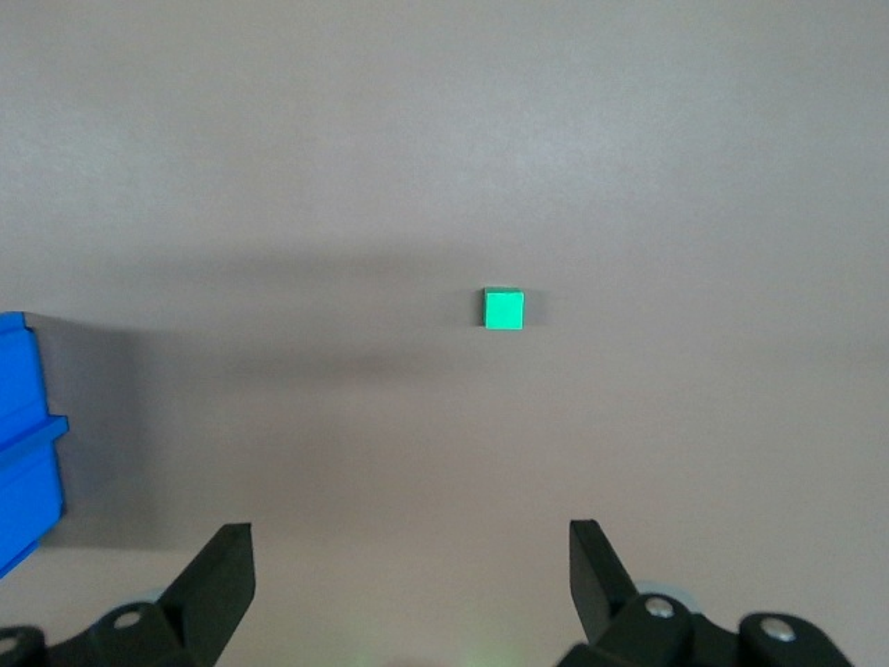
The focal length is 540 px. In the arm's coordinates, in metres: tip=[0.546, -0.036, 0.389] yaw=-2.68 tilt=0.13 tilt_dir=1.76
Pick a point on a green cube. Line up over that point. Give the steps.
Green cube: pixel (504, 302)
Spot straight below the gripper: (446, 301)
Error right in the picture: about 0.056 m
Error up in the picture: about 0.005 m
Picture right, in the arm's axes = (cos(yaw), sin(yaw)) = (cos(-2.68), sin(-2.68)) = (-0.895, -0.445)
Picture up, in the arm's axes = (-sin(yaw), cos(yaw)) = (0.445, -0.895)
Move = error right * picture right + error up * picture up = 0.056 * (-0.895, -0.445) + 0.005 * (0.445, -0.895) = (-0.048, -0.029) m
New position = tip + move = (0.546, -0.036) + (-0.048, -0.029) = (0.498, -0.065) m
Distance to move = sqrt((-0.048)^2 + (-0.029)^2) = 0.056 m
Lined up already (within 0.02 m)? 0.056 >= 0.02, so no
